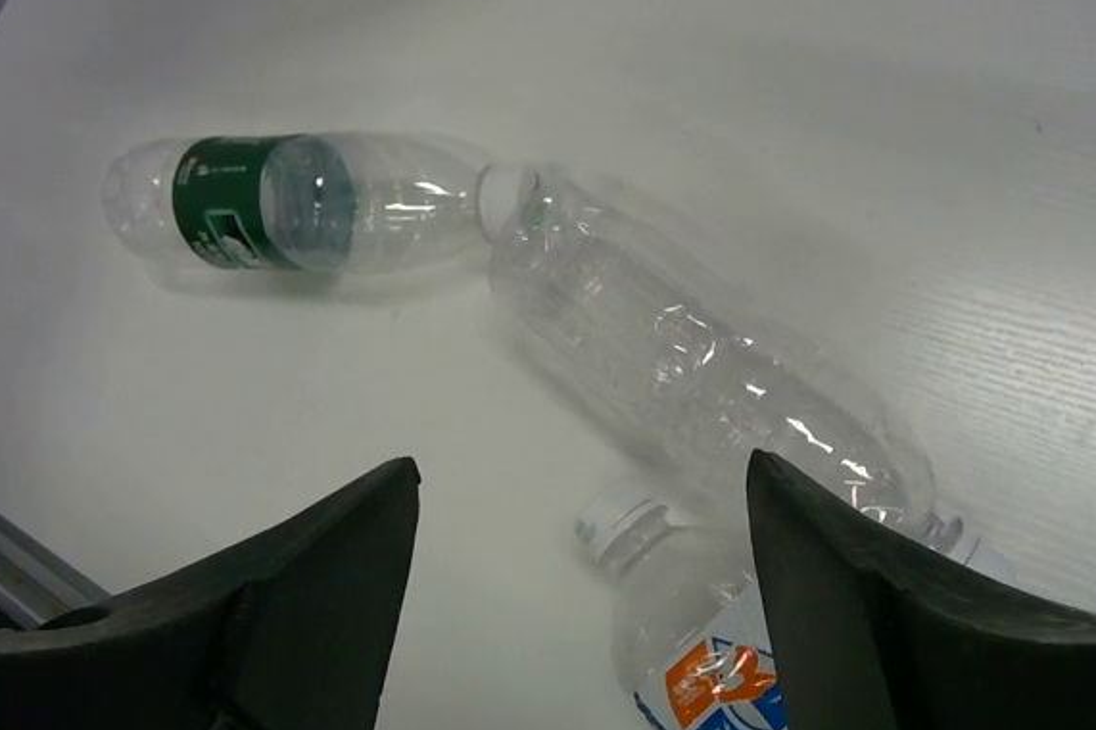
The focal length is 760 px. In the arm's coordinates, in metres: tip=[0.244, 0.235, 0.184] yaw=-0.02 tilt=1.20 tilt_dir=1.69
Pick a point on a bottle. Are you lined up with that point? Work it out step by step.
Bottle: pixel (342, 200)
Going straight down, the gripper lands at: (714, 532)
Offset right in the image ≈ -0.154 m
Offset up in the image ≈ 0.148 m
Image right, in the arm's axes = (cos(yaw), sin(yaw)) = (cos(-0.02), sin(-0.02)) = (1.000, -0.020)
Image up, in the arm's axes = (-sin(yaw), cos(yaw)) = (0.020, 1.000)
Move = offset right × image right + offset up × image up = -0.154 × (1.000, -0.020) + 0.148 × (0.020, 1.000) = (-0.151, 0.151) m
New position = tip + move = (0.244, 0.235) + (-0.151, 0.151) = (0.093, 0.386) m
Length of the move = √((-0.151)² + 0.151²) = 0.214 m
Lined up (within 0.02 m)? 0.214 ≥ 0.02, so no
